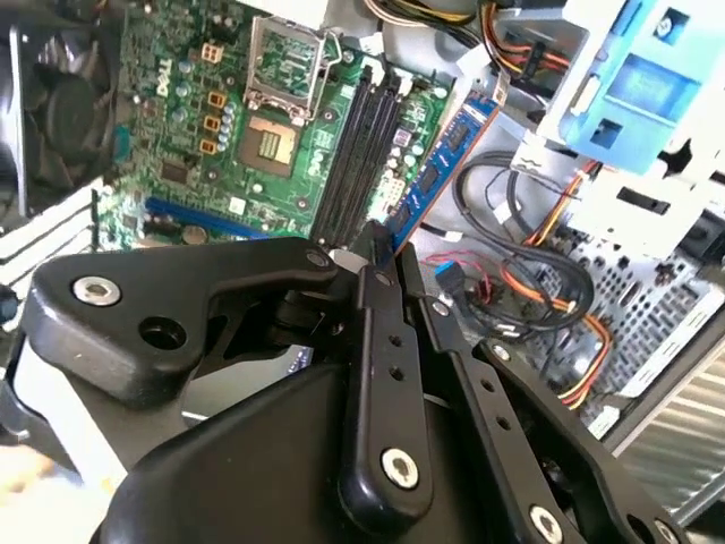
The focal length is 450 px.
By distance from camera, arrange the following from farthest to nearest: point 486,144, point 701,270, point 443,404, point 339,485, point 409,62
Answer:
1. point 486,144
2. point 409,62
3. point 701,270
4. point 443,404
5. point 339,485

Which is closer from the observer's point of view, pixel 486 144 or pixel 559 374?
pixel 559 374

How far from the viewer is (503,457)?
7.5cm

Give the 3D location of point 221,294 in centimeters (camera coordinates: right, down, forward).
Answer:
(-2.7, 0.4, 8.6)

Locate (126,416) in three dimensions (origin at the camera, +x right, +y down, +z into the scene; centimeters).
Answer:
(-3.5, 2.1, 6.6)

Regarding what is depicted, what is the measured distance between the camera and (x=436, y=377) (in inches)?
4.00

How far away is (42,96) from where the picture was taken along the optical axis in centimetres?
21.6

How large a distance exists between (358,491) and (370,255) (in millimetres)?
86

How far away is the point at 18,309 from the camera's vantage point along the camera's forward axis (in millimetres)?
300

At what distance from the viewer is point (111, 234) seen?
38.8 centimetres

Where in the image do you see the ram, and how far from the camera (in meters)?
[443,166], 0.144 meters

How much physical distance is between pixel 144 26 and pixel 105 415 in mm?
332

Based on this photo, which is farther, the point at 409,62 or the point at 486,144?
the point at 486,144

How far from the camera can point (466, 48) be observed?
32.5 cm

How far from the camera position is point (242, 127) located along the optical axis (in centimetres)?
34.2

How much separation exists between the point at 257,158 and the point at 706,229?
30.1 centimetres

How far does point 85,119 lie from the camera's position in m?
0.260
